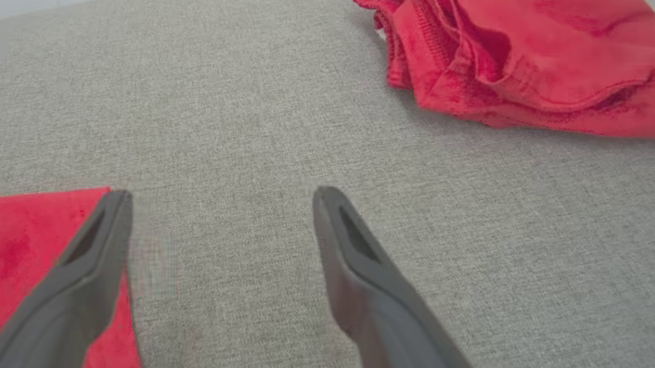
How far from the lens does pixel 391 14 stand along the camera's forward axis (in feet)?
0.84

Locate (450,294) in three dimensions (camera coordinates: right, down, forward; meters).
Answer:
(0.045, 0.042, 0.182)

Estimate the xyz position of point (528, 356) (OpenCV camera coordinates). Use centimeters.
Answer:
(6.8, 6.0, 17.0)

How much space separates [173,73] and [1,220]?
0.13 meters

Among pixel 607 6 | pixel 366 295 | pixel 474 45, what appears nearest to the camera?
pixel 366 295

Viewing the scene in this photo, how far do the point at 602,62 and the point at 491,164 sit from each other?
2.94 inches

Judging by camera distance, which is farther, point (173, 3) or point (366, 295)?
point (173, 3)

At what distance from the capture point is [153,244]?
18.2cm

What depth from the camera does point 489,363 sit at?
167 mm

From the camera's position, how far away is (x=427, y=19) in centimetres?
23.9

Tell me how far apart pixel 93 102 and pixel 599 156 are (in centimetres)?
25.9

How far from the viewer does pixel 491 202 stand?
21.1 cm

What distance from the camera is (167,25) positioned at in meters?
0.31

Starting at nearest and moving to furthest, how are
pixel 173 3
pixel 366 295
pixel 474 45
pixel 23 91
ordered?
pixel 366 295 → pixel 474 45 → pixel 23 91 → pixel 173 3

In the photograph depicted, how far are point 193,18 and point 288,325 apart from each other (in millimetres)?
240

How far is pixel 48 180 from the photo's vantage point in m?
0.20

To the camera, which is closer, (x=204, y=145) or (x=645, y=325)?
(x=645, y=325)

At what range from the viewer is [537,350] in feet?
0.56

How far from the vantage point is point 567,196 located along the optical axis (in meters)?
0.22

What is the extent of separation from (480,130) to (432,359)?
7.37 inches

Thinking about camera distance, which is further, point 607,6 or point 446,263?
point 607,6

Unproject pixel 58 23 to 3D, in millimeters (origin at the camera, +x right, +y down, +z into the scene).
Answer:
(-203, -124, 315)

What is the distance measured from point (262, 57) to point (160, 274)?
0.16m
